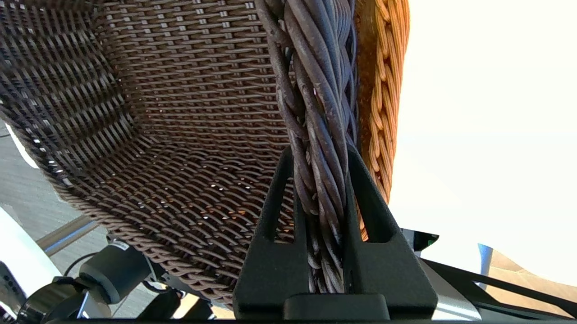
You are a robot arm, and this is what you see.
Prompt: please estimate depth for point (556, 100)
Give it in centimeters.
Response: About 22.5cm.

Prompt: When you look at this picture and think about how far things are from the camera, which would you say is nearer, point (446, 294) or point (507, 104)?
Response: Point (507, 104).

Prompt: Give me the range from the camera to point (533, 69). Give it in centimeters.
Response: That's 22.6cm.

Prompt: How far into the scene is point (548, 41), counting from the camera in centimeters?
Response: Roughly 21.7cm.

Prompt: What's the spatial distance between point (446, 294) and point (503, 21) in centimeters?
Response: About 25.5cm.

Prompt: I want to know how far point (451, 94) is from the camera. Give it in centimeters.
Response: 25.7cm or so.

